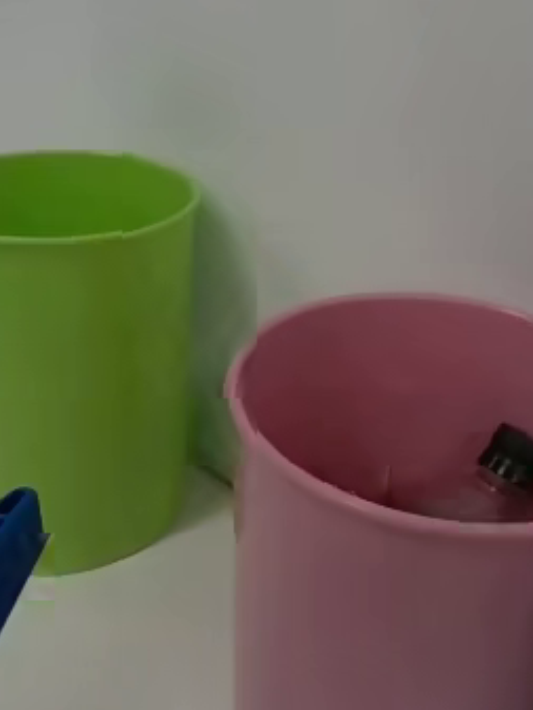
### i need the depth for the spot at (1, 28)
The spot at (1, 28) appears at a camera distance of 660 millimetres.

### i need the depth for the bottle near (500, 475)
The bottle near (500, 475) appears at a camera distance of 383 millimetres.

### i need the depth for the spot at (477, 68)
The spot at (477, 68) appears at a camera distance of 354 millimetres.

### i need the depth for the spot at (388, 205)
The spot at (388, 205) appears at a camera distance of 419 millimetres.

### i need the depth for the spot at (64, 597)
The spot at (64, 597) appears at a camera distance of 519 millimetres.

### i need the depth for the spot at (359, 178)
The spot at (359, 178) appears at a camera distance of 428 millimetres.

